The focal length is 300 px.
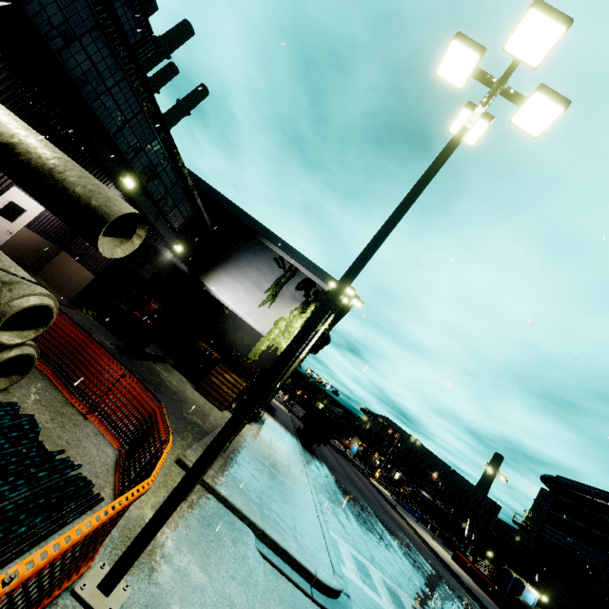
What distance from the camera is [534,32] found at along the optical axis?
4.91 metres

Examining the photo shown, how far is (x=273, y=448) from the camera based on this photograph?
646 inches

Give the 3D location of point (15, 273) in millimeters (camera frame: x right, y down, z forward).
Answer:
(-4475, -479, 4719)

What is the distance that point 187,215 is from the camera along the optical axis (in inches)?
658

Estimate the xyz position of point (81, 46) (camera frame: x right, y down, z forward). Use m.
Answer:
(-5.92, -6.85, 8.08)

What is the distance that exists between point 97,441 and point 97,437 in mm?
135

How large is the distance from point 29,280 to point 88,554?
12.8ft

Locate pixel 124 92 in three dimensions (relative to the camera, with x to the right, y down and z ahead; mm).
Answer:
(-5774, -6779, 9750)

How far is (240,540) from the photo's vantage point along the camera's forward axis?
651cm

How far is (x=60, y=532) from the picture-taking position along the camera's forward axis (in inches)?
149

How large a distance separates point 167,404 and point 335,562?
7.23 metres

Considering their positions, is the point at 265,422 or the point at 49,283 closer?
the point at 49,283

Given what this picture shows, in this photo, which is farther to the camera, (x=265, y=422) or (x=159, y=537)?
(x=265, y=422)

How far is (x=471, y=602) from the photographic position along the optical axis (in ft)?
63.9

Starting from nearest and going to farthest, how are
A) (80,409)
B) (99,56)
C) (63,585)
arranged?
(63,585) → (80,409) → (99,56)

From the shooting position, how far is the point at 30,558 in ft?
6.28

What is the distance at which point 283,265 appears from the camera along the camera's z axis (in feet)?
72.3

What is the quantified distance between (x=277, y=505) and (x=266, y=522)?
1.70 meters

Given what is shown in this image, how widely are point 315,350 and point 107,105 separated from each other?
30324 mm

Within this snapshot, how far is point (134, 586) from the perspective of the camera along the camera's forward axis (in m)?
3.84

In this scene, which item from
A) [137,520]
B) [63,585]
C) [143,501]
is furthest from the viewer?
[143,501]

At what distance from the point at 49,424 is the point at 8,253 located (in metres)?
10.4

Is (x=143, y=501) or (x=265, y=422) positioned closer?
(x=143, y=501)
